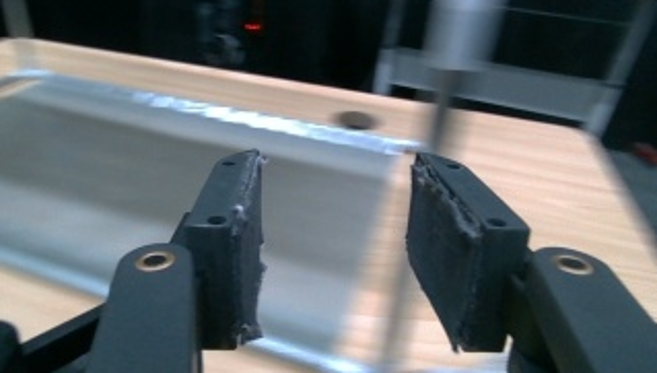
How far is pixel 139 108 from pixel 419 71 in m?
1.353

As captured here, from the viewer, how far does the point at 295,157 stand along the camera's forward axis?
41.2 cm

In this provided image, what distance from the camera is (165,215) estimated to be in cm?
32.3

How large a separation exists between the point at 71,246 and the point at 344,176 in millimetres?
218

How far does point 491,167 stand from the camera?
430 millimetres

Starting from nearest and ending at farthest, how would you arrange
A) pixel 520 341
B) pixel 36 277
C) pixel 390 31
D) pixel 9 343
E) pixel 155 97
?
pixel 9 343 < pixel 520 341 < pixel 36 277 < pixel 155 97 < pixel 390 31

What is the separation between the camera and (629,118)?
186.4 centimetres

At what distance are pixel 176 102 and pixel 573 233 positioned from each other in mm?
406

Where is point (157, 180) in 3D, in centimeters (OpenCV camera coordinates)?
(-14.1, -0.5, 36.1)

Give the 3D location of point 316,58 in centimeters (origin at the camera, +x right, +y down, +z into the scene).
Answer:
(-4.9, -48.9, 169.8)

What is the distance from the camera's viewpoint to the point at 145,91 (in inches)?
20.02

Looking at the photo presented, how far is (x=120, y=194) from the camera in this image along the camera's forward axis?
0.340m

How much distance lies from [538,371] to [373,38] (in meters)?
1.801

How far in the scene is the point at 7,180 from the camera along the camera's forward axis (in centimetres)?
34.1

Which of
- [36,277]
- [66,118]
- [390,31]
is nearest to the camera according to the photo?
[36,277]

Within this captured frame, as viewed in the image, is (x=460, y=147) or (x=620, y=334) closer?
(x=620, y=334)

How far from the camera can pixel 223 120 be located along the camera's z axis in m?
0.464

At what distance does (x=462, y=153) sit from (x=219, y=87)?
0.295 metres

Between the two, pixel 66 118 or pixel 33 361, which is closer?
pixel 33 361

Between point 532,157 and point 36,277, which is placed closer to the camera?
point 36,277

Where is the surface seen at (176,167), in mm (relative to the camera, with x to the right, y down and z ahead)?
(-132, -16, 379)

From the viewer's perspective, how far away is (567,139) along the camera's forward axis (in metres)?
0.498

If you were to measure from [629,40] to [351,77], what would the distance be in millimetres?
956
